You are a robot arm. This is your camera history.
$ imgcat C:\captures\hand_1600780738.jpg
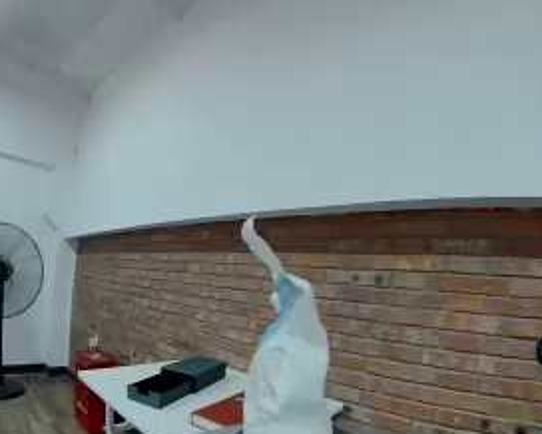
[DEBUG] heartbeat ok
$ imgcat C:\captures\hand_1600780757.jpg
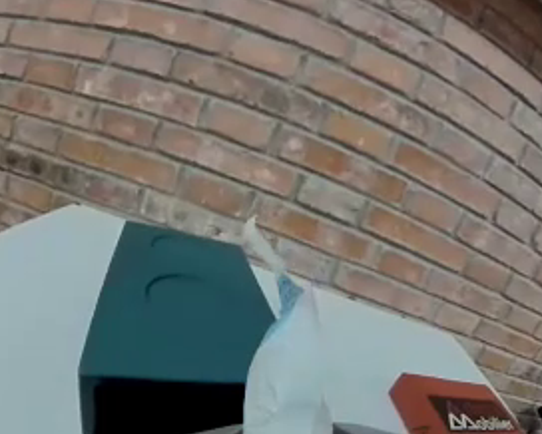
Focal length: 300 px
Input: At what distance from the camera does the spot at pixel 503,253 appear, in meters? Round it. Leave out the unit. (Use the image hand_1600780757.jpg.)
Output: 0.5
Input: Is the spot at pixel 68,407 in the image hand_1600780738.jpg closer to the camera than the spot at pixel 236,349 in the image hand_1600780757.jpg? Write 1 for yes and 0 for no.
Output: 0
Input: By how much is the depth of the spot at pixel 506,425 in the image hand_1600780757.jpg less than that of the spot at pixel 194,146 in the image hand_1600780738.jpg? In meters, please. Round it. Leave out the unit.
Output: 1.3
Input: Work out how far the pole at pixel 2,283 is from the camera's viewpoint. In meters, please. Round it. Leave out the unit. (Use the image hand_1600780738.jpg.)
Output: 2.1
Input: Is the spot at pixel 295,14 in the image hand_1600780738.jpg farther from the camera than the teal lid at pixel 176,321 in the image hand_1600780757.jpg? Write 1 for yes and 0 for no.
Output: 1
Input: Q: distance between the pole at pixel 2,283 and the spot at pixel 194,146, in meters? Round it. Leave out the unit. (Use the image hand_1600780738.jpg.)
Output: 2.1
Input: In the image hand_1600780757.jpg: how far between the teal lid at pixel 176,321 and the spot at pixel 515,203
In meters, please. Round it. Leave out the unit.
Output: 0.6
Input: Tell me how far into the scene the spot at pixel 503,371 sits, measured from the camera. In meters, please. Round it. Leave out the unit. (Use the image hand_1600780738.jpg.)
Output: 0.6
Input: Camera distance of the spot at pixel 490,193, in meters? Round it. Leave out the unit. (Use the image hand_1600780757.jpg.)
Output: 0.5
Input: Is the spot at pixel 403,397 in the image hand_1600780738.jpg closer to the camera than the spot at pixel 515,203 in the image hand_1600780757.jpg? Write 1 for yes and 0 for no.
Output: 0
